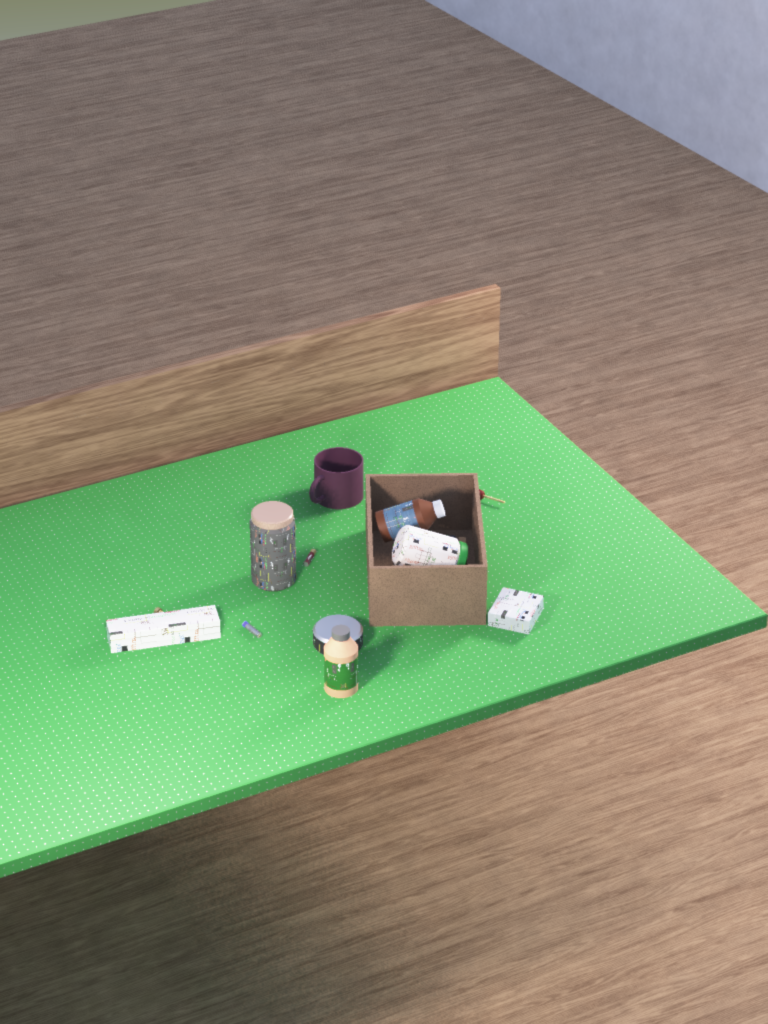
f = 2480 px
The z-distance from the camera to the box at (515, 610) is 4.23 m.
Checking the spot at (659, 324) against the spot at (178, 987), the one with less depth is the spot at (178, 987).
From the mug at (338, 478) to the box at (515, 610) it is 0.48 m.
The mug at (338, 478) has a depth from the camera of 4.52 m.
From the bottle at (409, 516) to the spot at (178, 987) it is 1.04 m.
